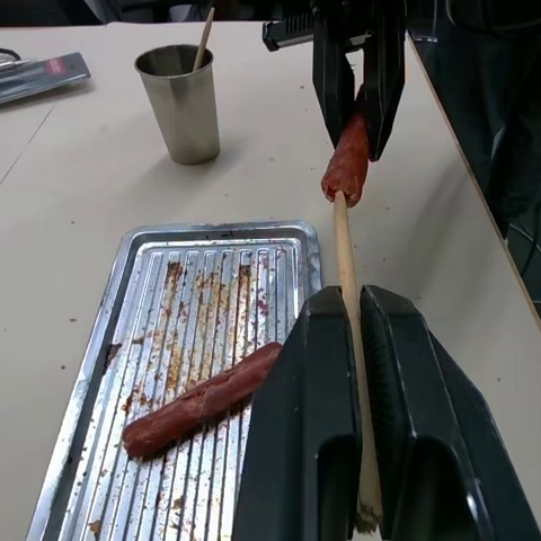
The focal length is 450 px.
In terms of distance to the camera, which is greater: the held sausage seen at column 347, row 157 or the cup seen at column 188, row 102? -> The cup
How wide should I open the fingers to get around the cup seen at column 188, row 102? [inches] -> About 2.2 in
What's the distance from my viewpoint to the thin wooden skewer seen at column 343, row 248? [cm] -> About 12.1 cm
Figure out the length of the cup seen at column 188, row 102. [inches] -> About 4.0 in
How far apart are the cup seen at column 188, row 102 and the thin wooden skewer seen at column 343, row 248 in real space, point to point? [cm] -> About 29.5 cm
